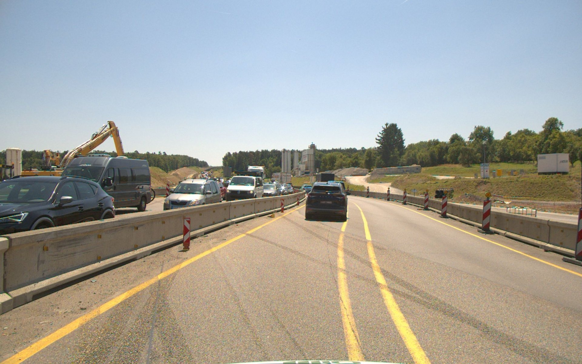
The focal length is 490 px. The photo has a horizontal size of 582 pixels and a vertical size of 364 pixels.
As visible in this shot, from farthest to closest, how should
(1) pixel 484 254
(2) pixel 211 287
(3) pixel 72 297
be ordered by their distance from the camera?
(1) pixel 484 254 > (2) pixel 211 287 > (3) pixel 72 297

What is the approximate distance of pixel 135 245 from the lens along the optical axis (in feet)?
29.8

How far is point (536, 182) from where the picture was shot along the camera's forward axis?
3024 inches

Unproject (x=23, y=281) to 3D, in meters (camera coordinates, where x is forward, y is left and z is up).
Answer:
(5.94, 3.30, -1.18)

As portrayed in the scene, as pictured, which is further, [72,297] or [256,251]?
[256,251]

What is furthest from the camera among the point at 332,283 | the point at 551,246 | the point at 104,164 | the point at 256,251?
the point at 104,164

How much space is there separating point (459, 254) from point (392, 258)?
2005 mm

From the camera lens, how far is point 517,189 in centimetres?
7758

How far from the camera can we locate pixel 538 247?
44.1ft

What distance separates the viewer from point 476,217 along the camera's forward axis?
21.9 m

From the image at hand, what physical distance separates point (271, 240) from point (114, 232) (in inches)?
202

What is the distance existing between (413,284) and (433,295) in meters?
0.71

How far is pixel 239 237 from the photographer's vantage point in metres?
13.5

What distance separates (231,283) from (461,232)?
1237 centimetres

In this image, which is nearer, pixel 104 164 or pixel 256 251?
pixel 256 251

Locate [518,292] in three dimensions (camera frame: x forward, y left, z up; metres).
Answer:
(7.13, -3.25, -1.58)

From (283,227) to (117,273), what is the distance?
30.0ft

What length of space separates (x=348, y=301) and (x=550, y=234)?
9.47m

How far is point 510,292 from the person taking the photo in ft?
23.3

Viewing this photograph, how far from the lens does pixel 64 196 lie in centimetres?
961

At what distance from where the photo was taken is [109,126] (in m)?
50.6

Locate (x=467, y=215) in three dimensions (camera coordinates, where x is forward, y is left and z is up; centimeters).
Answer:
(2375, -834, -170)
